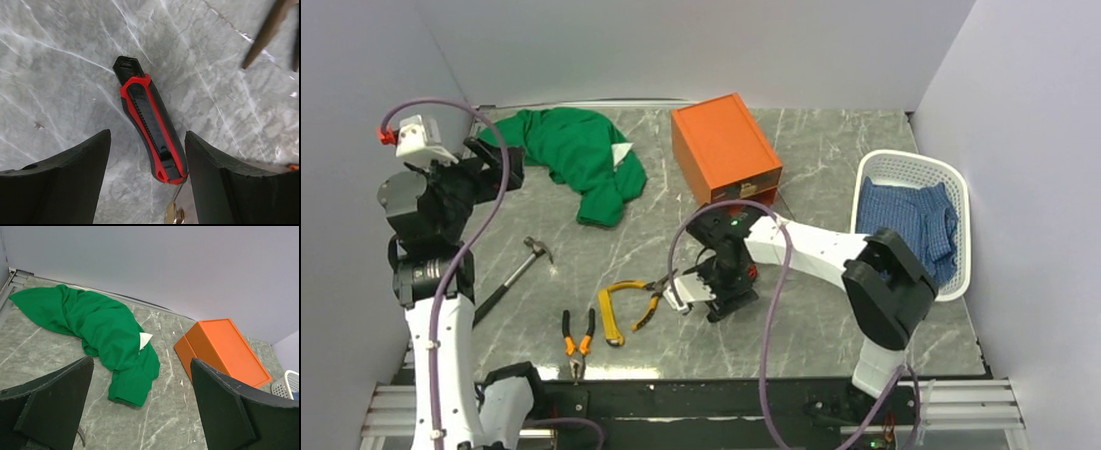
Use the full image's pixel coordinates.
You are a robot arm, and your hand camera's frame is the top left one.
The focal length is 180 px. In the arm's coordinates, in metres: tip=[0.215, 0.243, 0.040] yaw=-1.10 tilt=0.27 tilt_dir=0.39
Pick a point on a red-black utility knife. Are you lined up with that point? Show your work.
Red-black utility knife: at (152, 123)
Where the gripper would land: (146, 123)
Gap right in the picture ≈ 0.005 m
Gap up in the picture ≈ 0.000 m
Picture right, in the arm's axes = (cos(yaw), sin(yaw)) = (cos(-1.10), sin(-1.10)) = (0.454, -0.891)
Picture up, in the arm's axes = (-sin(yaw), cos(yaw)) = (0.891, 0.454)
Move = gap right · picture right + gap up · picture up = 0.005 · (0.454, -0.891) + 0.000 · (0.891, 0.454) = (0.002, -0.004) m
Goal = tip + move = (0.215, 0.243) + (0.002, -0.004) = (0.217, 0.239) m
Distance to move = √(0.002² + (-0.004)²) = 0.004 m
Lined up (within 0.02 m)? 0.004 < 0.02, so yes
